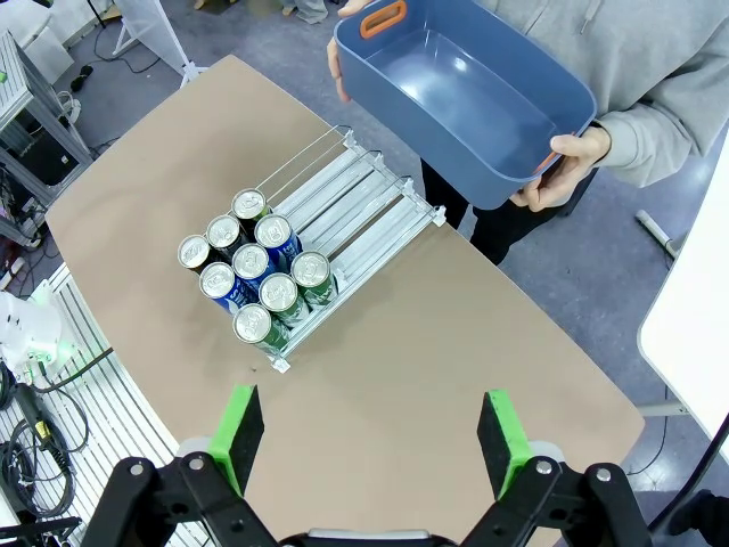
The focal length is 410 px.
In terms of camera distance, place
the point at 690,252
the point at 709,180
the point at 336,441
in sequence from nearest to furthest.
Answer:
the point at 336,441 < the point at 690,252 < the point at 709,180

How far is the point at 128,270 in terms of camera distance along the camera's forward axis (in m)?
0.695

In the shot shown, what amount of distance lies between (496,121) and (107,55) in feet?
9.176

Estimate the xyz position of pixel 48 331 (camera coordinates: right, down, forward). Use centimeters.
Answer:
(-73.0, 11.2, 74.5)

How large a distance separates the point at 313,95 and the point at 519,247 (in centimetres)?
120.7

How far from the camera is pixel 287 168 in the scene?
0.746m

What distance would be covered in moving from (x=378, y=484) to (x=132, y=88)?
2.414m

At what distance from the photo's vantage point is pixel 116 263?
70.1cm

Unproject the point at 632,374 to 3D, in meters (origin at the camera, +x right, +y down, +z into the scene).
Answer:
(1.164, 0.397, 1.477)

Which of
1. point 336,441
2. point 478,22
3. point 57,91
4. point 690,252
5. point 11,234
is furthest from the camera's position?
point 57,91

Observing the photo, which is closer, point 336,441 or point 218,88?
point 336,441

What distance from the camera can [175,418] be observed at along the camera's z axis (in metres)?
0.615

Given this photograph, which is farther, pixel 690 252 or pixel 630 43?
pixel 690 252

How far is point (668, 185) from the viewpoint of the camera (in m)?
1.721

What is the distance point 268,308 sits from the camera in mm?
524

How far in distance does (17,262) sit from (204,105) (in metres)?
1.731

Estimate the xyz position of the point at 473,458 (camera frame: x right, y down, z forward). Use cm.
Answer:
(17.2, 27.7, 58.8)

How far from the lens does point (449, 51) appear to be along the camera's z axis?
0.511 meters

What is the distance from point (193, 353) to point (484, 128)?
0.572m

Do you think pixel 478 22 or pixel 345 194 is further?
pixel 345 194

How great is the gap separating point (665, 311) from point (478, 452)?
46.7 cm

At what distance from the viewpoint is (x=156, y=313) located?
67.0cm

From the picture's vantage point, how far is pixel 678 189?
1.710 metres
